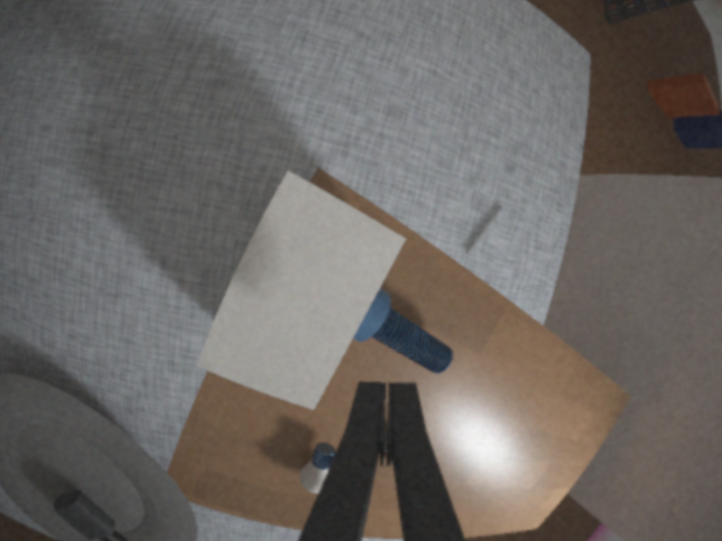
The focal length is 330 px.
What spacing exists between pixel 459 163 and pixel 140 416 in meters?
0.261

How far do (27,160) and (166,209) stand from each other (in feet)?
0.357

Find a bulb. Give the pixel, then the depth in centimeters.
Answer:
(316, 467), 18.6 centimeters

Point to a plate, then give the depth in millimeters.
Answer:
(92, 466), 152 millimeters

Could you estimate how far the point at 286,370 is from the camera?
128 millimetres

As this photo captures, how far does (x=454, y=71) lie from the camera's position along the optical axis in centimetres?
17.9

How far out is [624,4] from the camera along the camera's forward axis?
96.1 centimetres

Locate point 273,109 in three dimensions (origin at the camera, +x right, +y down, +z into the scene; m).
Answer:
(-0.047, -0.085, 0.156)

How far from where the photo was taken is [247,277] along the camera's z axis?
0.383 feet

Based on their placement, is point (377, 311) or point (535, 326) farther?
point (535, 326)

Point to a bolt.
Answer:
(403,336)

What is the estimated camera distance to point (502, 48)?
0.605ft

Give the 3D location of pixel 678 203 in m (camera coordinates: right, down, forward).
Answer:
(0.516, -0.111, 0.348)

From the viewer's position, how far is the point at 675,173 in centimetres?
154.1

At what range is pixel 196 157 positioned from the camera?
15.0cm

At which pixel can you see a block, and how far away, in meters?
(298,293), 0.123 meters

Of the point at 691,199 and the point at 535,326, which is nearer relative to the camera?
the point at 535,326

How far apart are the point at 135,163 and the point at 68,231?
2.27 inches

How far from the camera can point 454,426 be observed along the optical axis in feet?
0.768

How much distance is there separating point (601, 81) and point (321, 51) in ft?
5.968

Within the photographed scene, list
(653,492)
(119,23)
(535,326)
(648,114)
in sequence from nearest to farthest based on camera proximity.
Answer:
(119,23), (535,326), (653,492), (648,114)
